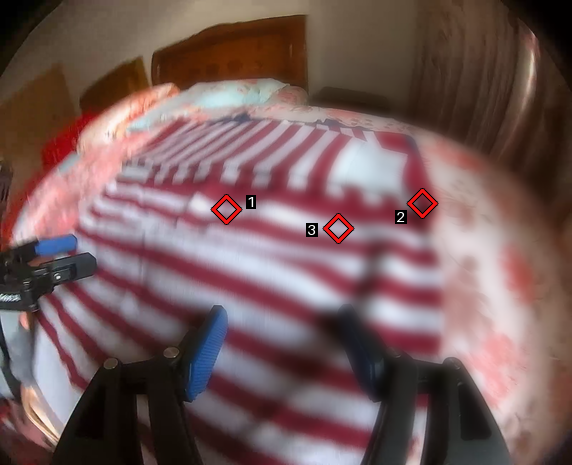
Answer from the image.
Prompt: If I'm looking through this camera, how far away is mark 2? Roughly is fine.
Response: About 16 centimeters from the camera.

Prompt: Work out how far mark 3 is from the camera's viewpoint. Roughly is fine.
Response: 16 centimeters from the camera.

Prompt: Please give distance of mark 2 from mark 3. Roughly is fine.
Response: approx 8 centimeters

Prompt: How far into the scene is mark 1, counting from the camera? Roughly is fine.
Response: The depth is 18 centimeters.

